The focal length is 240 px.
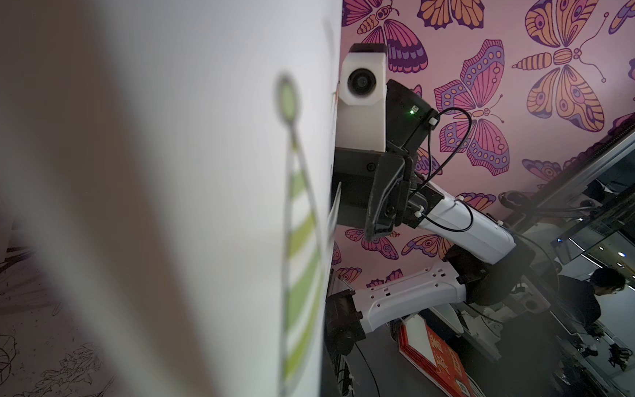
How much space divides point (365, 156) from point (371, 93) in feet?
0.151

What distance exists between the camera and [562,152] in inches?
23.59

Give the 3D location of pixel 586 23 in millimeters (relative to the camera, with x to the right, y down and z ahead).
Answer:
(549, -336, 535)

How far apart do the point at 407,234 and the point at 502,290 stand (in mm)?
316

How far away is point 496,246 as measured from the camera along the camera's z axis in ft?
1.298

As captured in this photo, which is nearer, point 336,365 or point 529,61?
point 336,365

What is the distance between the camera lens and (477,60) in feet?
1.925

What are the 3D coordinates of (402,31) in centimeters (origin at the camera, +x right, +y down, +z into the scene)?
(20.1, -37.5, 59.8)

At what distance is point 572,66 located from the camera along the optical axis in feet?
1.826

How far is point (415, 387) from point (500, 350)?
2.474ft

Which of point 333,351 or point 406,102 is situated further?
point 333,351

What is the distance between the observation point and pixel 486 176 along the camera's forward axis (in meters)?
0.645

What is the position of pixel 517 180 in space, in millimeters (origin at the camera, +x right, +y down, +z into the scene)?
(491, -42, 633)

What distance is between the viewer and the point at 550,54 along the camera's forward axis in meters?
0.559

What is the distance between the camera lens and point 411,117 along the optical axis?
0.274 meters

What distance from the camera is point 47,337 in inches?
11.09

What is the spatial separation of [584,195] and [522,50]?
333mm

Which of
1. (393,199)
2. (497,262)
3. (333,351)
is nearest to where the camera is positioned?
(393,199)

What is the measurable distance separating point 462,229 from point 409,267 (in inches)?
16.31

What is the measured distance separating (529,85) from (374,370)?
2.349ft

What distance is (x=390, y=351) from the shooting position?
0.698 metres

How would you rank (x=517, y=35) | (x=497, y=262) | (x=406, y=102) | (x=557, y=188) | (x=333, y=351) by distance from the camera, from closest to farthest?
1. (x=406, y=102)
2. (x=497, y=262)
3. (x=333, y=351)
4. (x=517, y=35)
5. (x=557, y=188)
